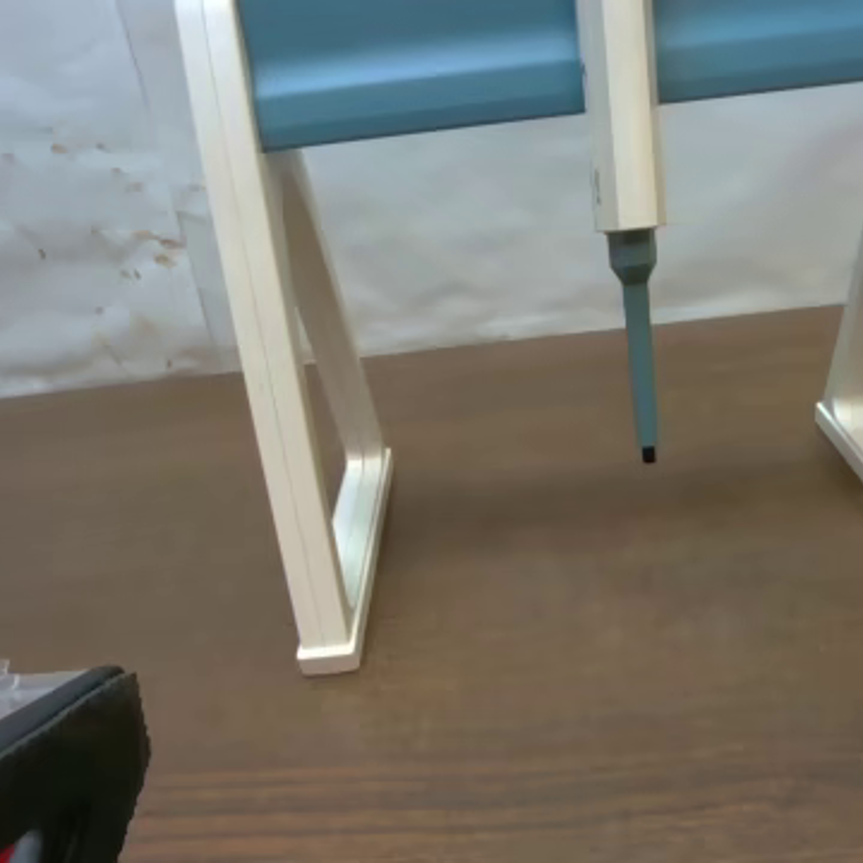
the pipette at column 622, row 145 from gripper fingertips	0.209 m
